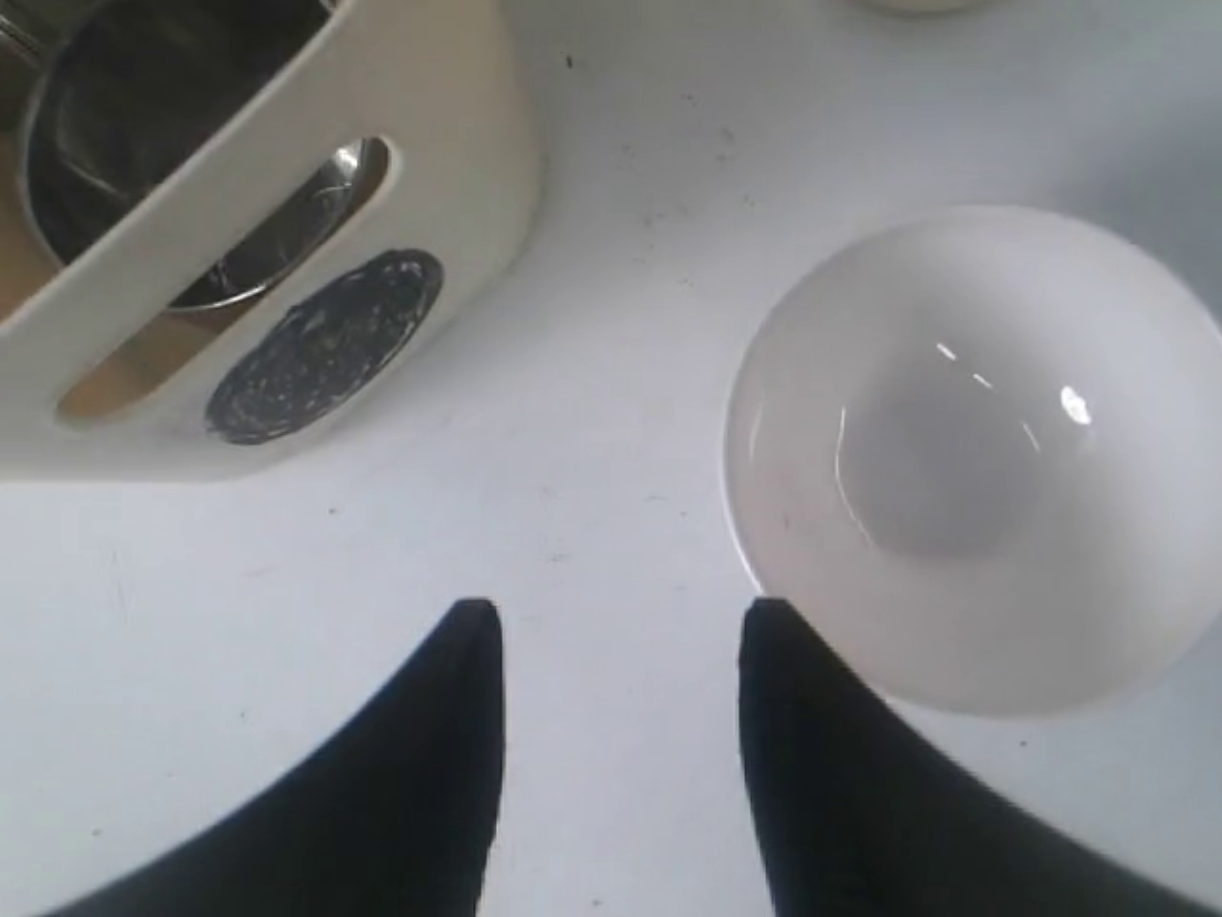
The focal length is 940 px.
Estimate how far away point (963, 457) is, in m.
0.260
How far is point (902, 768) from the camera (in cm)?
7.9
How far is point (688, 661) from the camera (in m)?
0.260
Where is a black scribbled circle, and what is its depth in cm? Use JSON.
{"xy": [337, 339], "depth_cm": 22.0}
